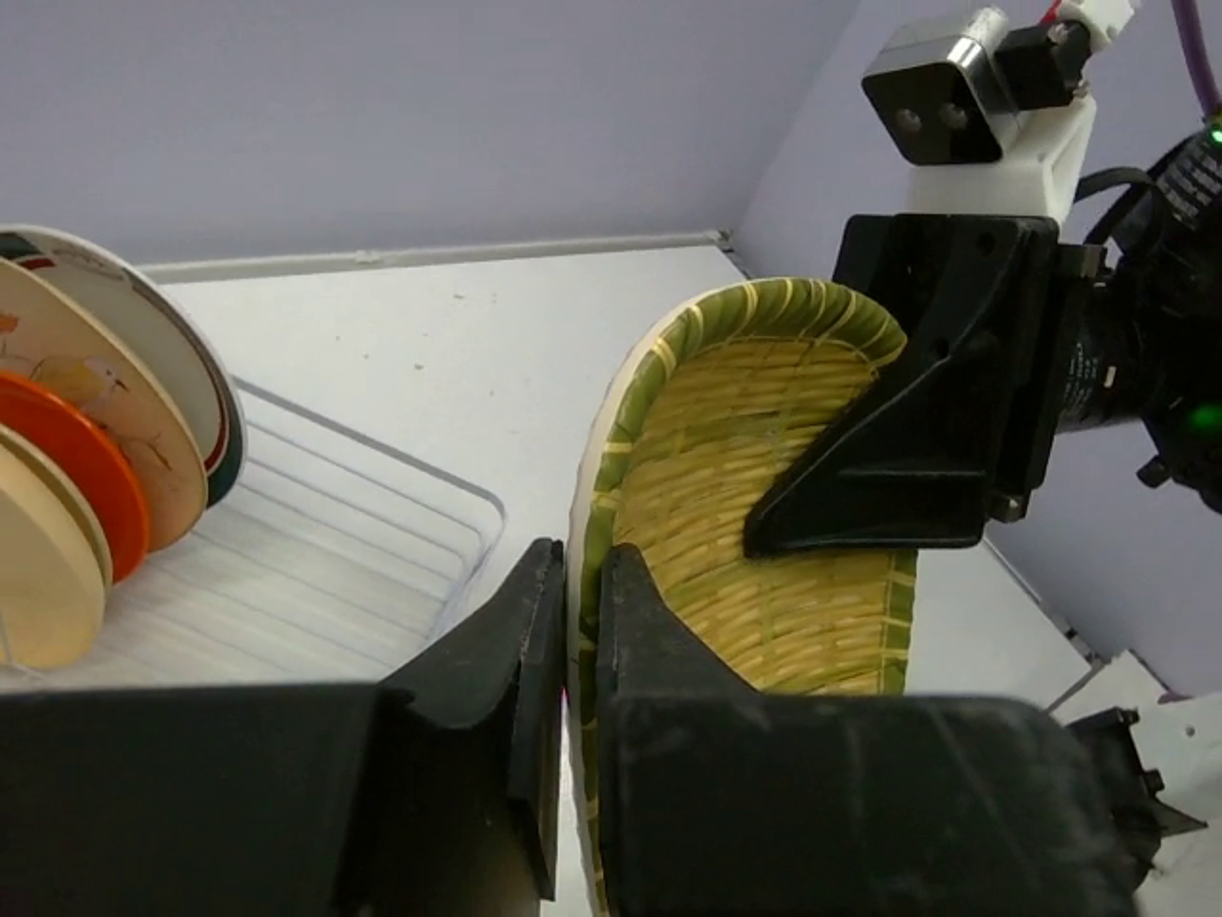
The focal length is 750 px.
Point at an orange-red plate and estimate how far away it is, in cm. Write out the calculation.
Location: (41, 415)
Edges: (15, 374), (146, 555)
Size in the image = √((146 − 15)² + (555 − 374)²) = 223 px
Real size ≈ 12.0 cm
Depth = focal length × real size ÷ size in the image = 750 × 12.0 ÷ 223 = 40.4 cm
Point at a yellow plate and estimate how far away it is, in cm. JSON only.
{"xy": [52, 342], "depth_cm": 41.0}
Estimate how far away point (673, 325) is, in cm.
14.5
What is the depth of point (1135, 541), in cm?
76.0
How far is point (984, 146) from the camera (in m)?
0.234
